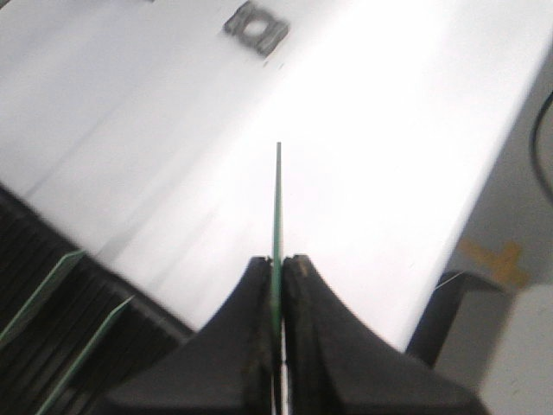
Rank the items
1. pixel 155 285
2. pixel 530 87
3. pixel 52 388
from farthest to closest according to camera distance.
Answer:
pixel 530 87
pixel 155 285
pixel 52 388

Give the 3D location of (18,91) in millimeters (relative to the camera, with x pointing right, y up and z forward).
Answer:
(-237, 89, 391)

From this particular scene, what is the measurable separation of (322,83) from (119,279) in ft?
0.78

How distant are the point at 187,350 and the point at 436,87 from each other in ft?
1.19

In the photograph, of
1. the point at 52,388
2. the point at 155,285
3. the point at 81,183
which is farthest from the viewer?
the point at 81,183

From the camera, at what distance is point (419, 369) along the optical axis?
0.07 metres

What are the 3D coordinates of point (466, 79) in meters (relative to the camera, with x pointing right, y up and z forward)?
(0.169, 0.098, 0.382)

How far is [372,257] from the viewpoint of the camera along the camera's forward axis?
31.6 cm

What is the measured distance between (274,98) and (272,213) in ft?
0.36

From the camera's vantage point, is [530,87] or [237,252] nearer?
[237,252]

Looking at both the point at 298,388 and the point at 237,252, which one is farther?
the point at 237,252

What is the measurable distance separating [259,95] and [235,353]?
0.33m

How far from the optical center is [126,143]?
1.196 ft

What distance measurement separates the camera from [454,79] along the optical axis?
382 millimetres

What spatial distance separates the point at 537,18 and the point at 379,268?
11.65 inches

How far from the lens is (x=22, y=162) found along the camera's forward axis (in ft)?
1.18

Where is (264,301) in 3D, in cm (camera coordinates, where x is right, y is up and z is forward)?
(-0.3, -2.6, 9.6)

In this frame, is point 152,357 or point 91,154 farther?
point 91,154

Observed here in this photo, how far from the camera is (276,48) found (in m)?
0.40

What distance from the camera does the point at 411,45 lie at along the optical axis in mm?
400

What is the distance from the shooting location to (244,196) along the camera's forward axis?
1.117 ft

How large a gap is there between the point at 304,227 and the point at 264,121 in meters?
0.10

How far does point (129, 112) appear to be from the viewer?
37.8cm
